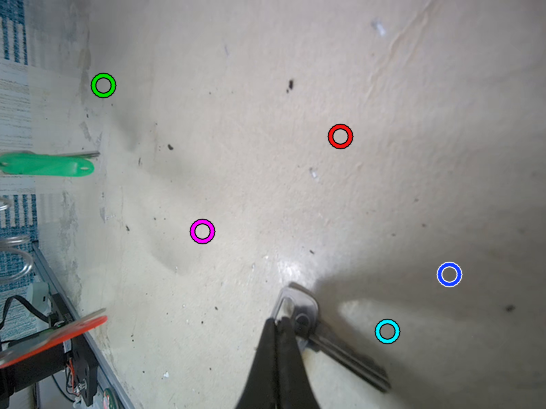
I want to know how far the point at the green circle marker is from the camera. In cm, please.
22.7 centimetres.
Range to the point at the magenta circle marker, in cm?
14.9 centimetres.
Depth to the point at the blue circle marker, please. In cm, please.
7.3 centimetres.
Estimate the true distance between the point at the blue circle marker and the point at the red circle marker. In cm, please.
5.8 centimetres.
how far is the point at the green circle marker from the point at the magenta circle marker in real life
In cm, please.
19.1 centimetres.
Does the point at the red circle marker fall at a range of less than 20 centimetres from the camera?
Yes.
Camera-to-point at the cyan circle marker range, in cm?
8.6 centimetres.
